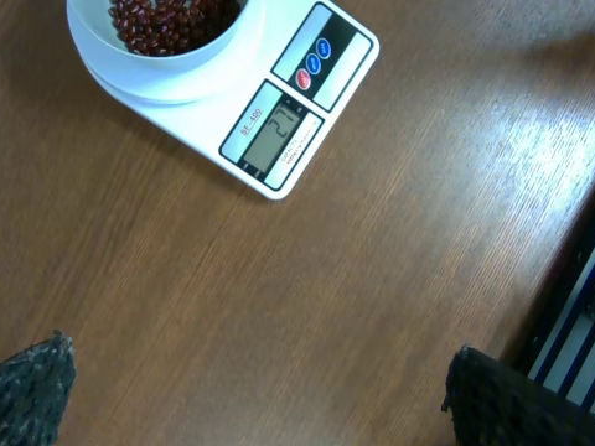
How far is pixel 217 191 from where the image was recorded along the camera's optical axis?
0.319 m

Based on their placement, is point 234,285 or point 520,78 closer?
point 234,285

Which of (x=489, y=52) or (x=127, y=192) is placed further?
(x=489, y=52)

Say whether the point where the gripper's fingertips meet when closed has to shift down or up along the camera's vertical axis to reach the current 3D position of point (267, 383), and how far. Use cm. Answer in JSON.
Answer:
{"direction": "down", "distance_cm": 9.3}

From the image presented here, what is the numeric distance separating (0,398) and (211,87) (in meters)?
0.258

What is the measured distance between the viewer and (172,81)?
0.278 m

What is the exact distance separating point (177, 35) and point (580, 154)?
1.096 feet

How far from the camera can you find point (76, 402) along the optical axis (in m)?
0.300

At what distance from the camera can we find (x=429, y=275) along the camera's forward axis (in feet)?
1.091

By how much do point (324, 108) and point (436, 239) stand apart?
139mm

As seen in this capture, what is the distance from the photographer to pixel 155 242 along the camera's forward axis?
0.312 meters

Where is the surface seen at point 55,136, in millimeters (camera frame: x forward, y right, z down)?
(308, -195, -69)

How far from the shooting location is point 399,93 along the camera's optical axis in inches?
13.26

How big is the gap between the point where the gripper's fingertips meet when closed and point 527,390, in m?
0.054

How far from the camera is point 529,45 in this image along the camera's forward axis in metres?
0.350

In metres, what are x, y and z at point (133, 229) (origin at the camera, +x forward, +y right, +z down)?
(0.311, -0.131, 0.005)

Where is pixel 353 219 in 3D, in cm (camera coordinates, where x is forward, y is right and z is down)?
(32.8, 4.4, -0.2)

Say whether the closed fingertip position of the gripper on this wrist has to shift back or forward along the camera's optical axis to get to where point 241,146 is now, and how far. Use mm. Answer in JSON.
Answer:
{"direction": "forward", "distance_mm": 207}

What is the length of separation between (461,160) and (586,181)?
4.20 inches

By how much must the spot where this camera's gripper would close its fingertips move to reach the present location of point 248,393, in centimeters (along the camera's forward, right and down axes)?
(21.9, -3.1, 10.0)

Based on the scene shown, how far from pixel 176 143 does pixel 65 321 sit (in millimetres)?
167

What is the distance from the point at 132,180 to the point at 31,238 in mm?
92

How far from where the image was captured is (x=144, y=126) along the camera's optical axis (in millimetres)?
315

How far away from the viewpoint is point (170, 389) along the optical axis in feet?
1.011
